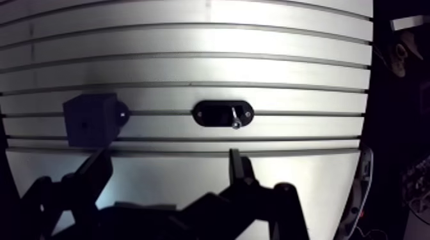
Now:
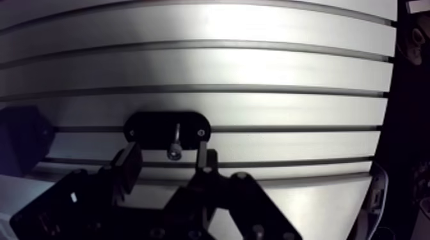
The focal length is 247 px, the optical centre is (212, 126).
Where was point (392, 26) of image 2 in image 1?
[369, 45]
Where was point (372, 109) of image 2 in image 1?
[357, 101]
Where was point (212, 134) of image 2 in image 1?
[254, 116]
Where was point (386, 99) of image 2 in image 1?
[366, 94]
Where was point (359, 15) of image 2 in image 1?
[347, 38]
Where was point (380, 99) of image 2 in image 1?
[362, 94]
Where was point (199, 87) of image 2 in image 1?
[245, 84]
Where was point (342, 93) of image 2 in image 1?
[336, 90]
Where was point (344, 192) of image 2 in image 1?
[341, 161]
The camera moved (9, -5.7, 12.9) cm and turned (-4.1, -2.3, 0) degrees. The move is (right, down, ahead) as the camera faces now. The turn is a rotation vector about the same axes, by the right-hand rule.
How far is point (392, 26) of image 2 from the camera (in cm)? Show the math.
Match in image 1: (369, 45)
Lens distortion: too large to triangulate
Estimated depth ≈ 24.5 cm
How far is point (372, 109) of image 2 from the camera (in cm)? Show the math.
Match in image 1: (357, 101)
Lens distortion: too large to triangulate
Estimated depth ≈ 28.3 cm
